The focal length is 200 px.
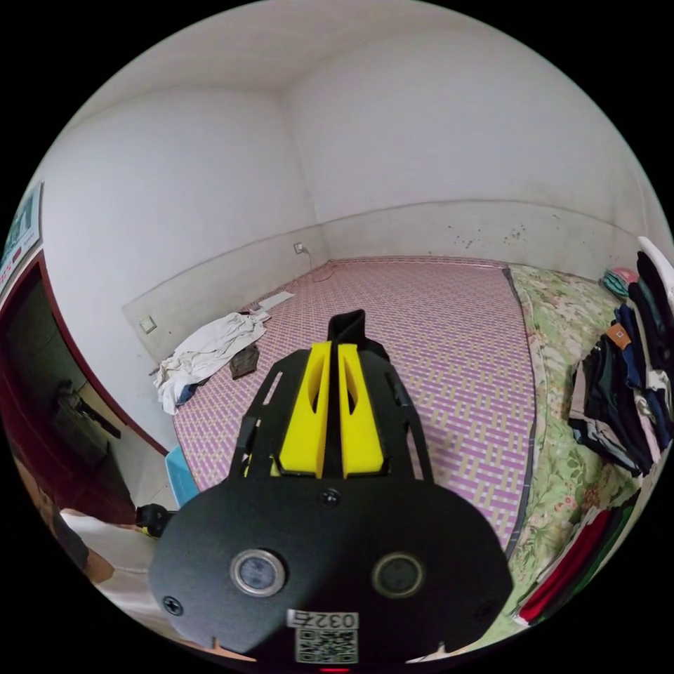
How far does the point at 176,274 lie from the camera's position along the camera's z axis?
1.027m

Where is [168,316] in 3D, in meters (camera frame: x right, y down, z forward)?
(-1.113, -0.182, 1.044)

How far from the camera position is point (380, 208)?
1.421 m

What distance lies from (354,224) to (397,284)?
2.989 feet

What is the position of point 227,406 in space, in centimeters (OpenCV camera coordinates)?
(-39.5, 23.1, 64.8)

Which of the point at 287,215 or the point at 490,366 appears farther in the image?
the point at 287,215

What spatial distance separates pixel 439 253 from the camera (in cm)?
135.3

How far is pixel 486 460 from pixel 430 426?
0.515ft

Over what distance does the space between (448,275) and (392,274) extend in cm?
41.2

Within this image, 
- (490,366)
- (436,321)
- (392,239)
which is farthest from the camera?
(392,239)

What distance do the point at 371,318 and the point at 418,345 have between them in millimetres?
306

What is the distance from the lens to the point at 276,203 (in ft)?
4.769

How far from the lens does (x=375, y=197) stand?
4.552 ft

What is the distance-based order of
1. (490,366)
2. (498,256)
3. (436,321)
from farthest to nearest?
(498,256) → (436,321) → (490,366)

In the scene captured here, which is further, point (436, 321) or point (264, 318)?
point (264, 318)

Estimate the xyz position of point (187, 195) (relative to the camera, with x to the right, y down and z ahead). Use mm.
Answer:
(-1017, -1030, 910)

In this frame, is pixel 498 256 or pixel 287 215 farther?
pixel 287 215

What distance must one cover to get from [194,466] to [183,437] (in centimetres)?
16.8

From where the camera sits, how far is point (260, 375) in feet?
2.486

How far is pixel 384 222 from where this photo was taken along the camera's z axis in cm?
148.9

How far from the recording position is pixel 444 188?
40.03 inches

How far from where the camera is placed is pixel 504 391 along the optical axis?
0.410 metres

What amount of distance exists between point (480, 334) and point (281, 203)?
1816 millimetres
